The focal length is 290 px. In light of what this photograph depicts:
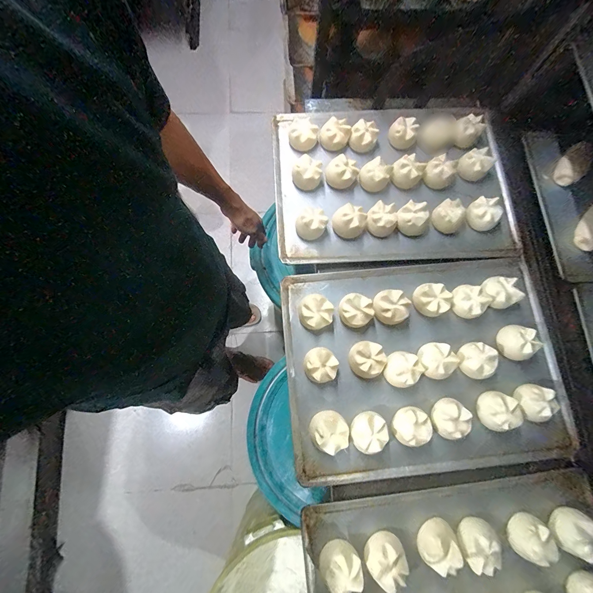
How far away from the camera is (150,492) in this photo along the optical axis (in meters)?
1.11

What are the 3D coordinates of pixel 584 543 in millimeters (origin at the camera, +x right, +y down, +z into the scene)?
(392, 336, 400)

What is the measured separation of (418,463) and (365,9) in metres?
0.86

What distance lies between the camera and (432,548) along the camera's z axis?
1.313ft

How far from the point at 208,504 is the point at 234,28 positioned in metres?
2.30

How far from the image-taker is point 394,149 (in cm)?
58.2

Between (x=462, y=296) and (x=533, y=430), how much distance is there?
234 millimetres

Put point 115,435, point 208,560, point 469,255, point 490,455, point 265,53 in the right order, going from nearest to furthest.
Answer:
1. point 490,455
2. point 469,255
3. point 208,560
4. point 115,435
5. point 265,53

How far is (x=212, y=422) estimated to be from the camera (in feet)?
3.92

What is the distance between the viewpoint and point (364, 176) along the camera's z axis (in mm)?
547

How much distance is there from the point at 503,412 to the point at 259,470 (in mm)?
526

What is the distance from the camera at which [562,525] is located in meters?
0.41

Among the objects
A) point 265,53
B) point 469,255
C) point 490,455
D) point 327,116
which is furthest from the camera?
point 265,53

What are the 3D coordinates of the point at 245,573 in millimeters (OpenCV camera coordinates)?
(-139, 757, 802)

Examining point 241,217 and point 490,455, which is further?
point 241,217

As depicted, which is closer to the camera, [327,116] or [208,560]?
[327,116]

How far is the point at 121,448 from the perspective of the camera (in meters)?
1.14

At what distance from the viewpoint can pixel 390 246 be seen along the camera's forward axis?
0.54 m

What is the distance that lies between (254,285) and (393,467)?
975 mm

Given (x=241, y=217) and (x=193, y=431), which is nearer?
(x=241, y=217)

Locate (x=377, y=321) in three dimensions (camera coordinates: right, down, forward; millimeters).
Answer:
(138, 42, 502)

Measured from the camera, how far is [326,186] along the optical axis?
56.1cm

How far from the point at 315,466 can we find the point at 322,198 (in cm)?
45.8
